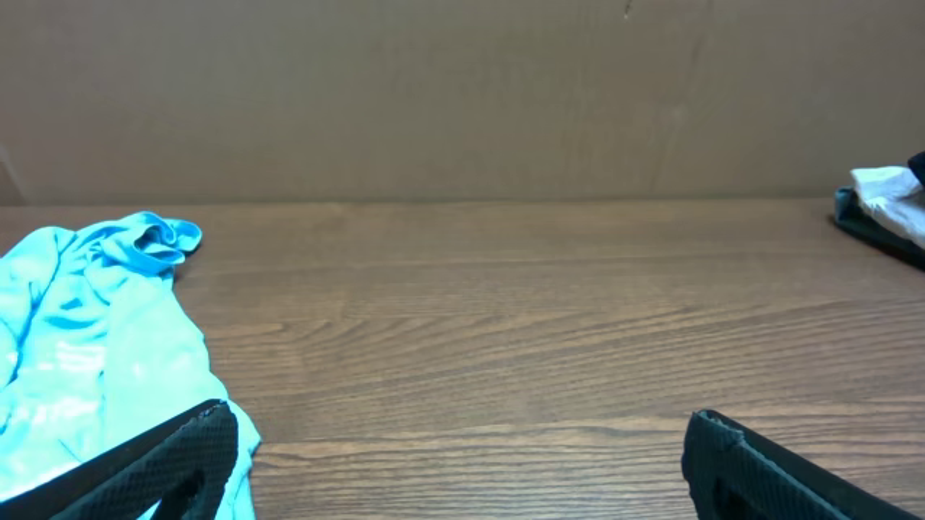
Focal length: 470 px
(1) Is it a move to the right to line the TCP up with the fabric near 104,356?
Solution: Nope.
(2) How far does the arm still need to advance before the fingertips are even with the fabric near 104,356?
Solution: 20.0cm or so.
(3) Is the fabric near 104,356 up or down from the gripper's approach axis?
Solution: It's down in the gripper's frame.
